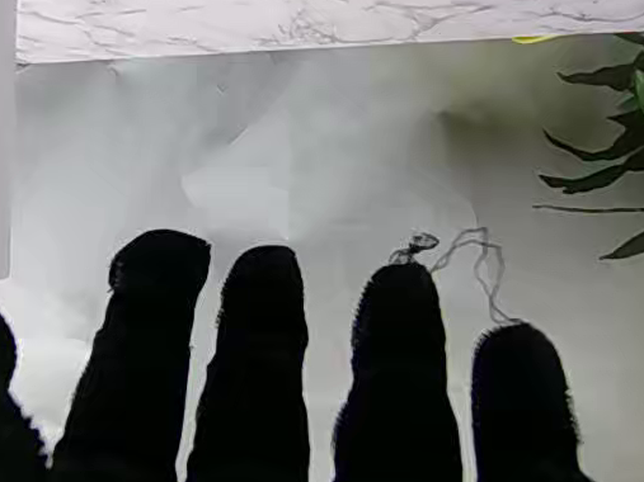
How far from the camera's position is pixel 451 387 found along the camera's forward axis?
0.748 m

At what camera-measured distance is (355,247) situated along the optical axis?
75.5cm

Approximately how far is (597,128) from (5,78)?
65.5cm

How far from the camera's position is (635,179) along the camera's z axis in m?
0.796

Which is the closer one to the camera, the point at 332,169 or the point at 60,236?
the point at 332,169

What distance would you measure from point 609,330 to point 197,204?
0.455 metres

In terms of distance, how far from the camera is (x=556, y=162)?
77.6 centimetres

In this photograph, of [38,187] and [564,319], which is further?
[38,187]

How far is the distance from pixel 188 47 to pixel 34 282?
1.353 feet

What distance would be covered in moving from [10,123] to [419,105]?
0.518 metres

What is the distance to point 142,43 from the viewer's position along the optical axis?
53.6cm

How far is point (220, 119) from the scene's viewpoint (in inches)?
31.82

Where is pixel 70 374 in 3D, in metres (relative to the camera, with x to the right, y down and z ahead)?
(-0.293, 0.155, 0.783)

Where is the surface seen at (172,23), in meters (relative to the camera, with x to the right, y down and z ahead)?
(-0.107, -0.155, 0.477)

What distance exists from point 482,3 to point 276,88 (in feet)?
1.206

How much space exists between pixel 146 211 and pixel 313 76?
0.820 ft

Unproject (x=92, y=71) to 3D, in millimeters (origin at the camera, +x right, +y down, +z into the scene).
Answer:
(-302, -222, 868)

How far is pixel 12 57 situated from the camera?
1.038ft

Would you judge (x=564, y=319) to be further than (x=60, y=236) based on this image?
No

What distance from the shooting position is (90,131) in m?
0.846

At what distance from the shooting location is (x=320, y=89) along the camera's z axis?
776 mm
